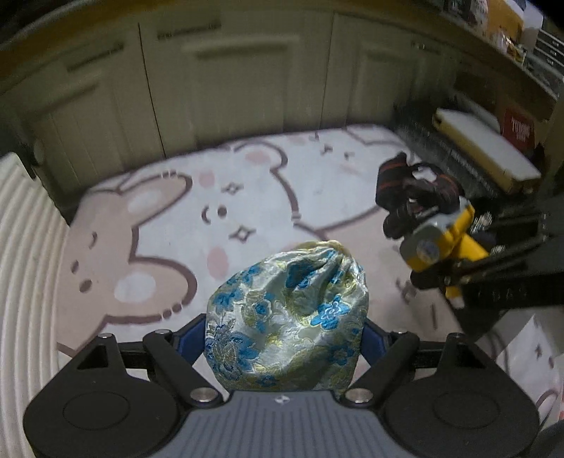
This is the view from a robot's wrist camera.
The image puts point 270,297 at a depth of 0.11 m.
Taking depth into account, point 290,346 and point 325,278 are 0.04 m apart.
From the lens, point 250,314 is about 0.10 m away.
